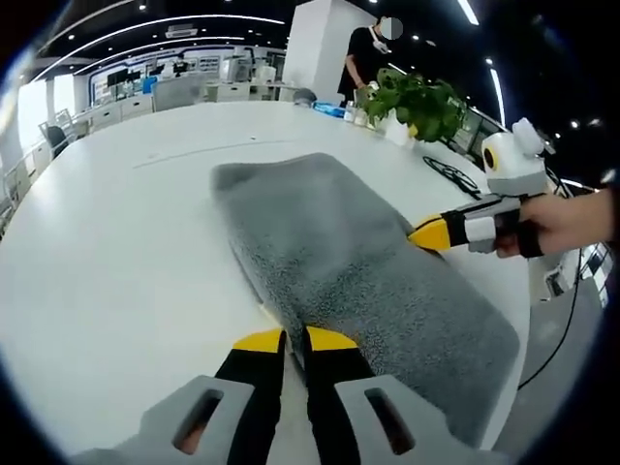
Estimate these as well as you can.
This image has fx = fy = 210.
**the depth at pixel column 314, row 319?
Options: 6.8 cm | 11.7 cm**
11.7 cm

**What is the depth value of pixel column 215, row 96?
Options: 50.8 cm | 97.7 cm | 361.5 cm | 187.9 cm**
187.9 cm

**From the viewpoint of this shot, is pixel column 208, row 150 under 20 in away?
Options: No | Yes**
Yes

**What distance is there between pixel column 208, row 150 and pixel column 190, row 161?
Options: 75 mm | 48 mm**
48 mm

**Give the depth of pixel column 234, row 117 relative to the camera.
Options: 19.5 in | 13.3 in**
19.5 in

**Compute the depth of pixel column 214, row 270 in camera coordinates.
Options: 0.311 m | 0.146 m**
0.146 m

